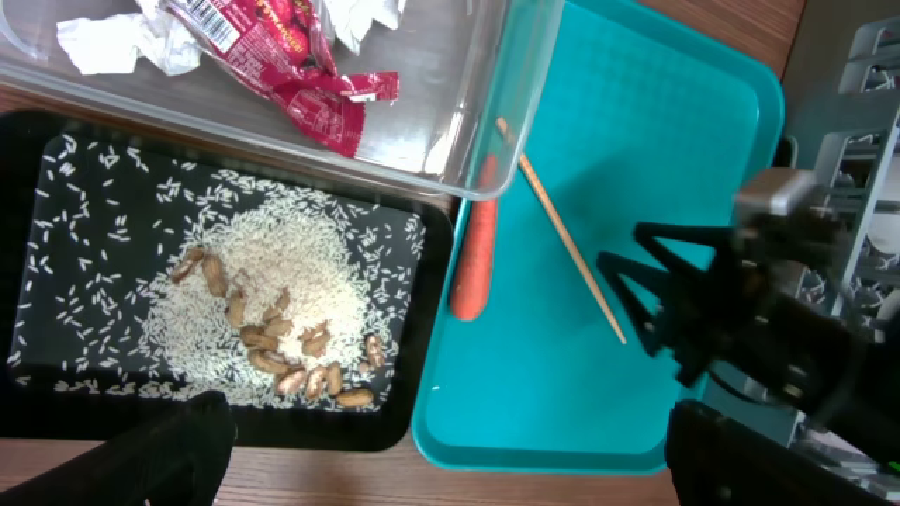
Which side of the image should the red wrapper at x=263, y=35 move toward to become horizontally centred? Right.
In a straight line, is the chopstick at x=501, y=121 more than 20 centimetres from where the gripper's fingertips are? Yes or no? Yes.
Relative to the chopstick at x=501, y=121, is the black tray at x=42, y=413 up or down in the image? Down.
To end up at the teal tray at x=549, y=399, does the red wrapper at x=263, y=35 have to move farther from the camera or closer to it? Farther.
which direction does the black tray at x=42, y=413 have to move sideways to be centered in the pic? Right.
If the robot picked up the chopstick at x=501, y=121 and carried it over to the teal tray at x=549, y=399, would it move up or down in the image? Down.
